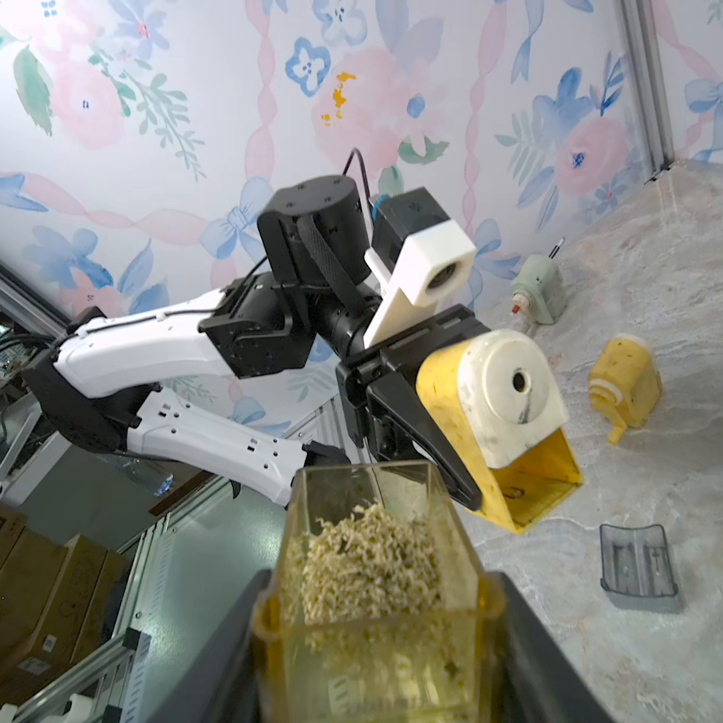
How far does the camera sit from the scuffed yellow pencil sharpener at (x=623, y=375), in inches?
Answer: 16.8 in
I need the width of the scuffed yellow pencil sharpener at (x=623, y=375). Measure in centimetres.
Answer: 8.3 cm
